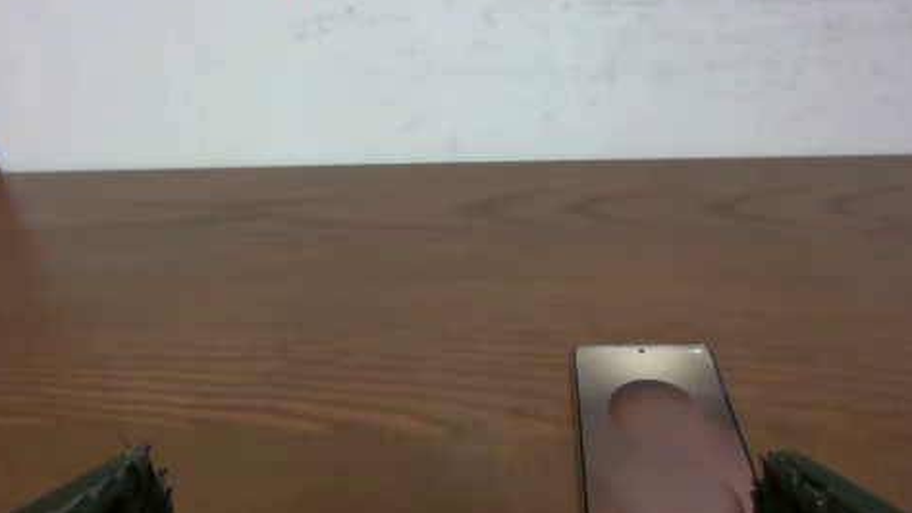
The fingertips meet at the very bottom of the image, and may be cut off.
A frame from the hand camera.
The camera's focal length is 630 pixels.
To center on the phone @ (662, 448), the arm must translate right.
Looking down the gripper's axis, the fingertips are behind the phone @ (662, 448) by 6.4 in.
